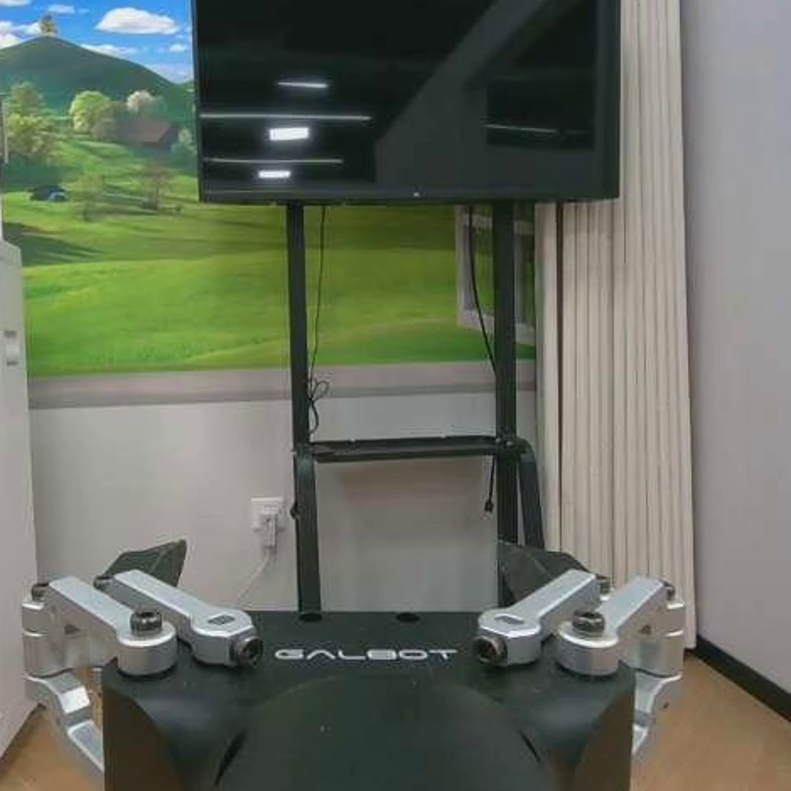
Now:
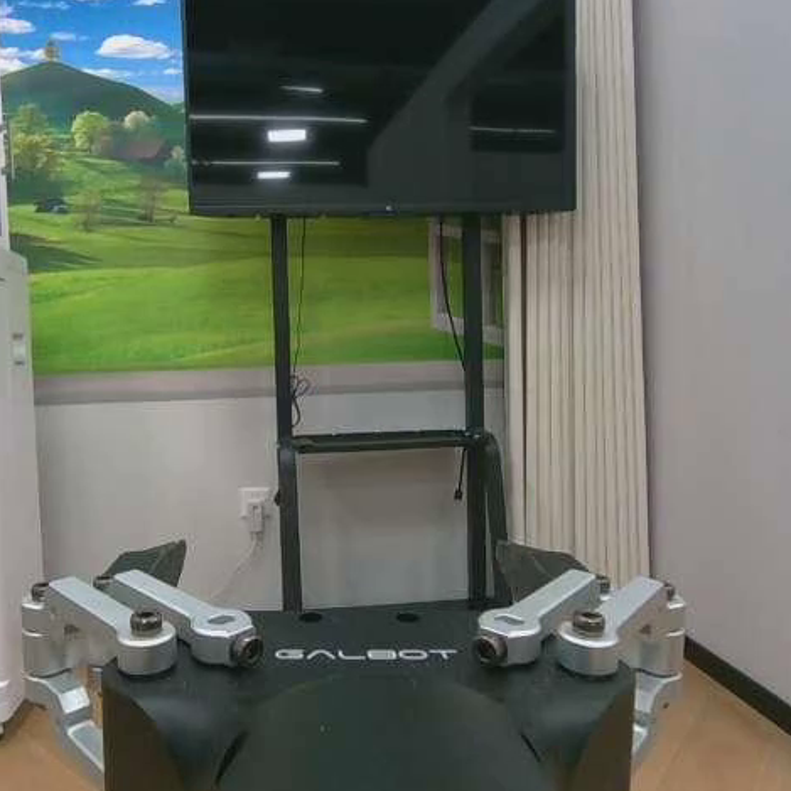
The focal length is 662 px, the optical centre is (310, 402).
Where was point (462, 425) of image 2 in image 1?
[492, 431]
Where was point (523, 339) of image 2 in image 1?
[559, 338]
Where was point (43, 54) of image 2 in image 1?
[38, 29]
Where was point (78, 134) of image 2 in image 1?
[77, 115]
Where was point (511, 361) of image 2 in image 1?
[546, 362]
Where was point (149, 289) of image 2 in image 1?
[153, 283]
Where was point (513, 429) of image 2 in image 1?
[548, 435]
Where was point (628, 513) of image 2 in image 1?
[672, 526]
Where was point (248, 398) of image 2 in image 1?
[261, 402]
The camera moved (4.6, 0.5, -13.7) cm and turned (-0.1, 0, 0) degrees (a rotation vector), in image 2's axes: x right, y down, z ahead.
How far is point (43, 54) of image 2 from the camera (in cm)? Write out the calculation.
Same point in image 1: (38, 29)
Lens distortion: small
With the camera's turn undone = (38, 29) rotated by (0.1, 0, 0) degrees = (38, 27)
Parallax in y = 27 - 54 = -27 px
Pixels from centre = 27 - 402 = -375 px
Depth = (focal length × move down - pixels from centre × move ahead) / parallax = (662 × 0.5 - (-375) × (-13.7)) / (-27) = (331 - 5137.5) / (-27) = -4806.5 / (-27) = 178.0 cm
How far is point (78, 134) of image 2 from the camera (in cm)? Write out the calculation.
Same point in image 1: (77, 115)
Lens distortion: small
With the camera's turn undone = (77, 115) rotated by (0.1, 0, 0) degrees = (77, 114)
Parallax in y = 114 - 134 = -20 px
Pixels from centre = 114 - 402 = -288 px
Depth = (focal length × move down - pixels from centre × move ahead) / parallax = (662 × 0.5 - (-288) × (-13.7)) / (-20) = (331 - 3945.6) / (-20) = -3614.6 / (-20) = 180.7 cm
